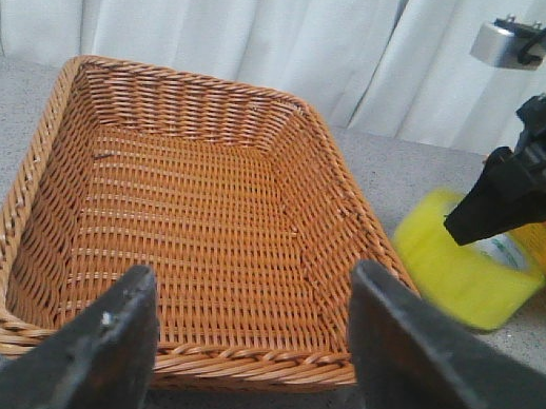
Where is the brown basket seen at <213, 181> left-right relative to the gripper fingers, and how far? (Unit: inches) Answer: left by 1.2 inches
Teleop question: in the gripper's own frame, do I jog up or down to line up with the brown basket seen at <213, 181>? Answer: down
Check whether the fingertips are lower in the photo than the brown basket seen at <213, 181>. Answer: yes
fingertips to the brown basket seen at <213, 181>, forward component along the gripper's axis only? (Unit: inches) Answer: 13.0 inches
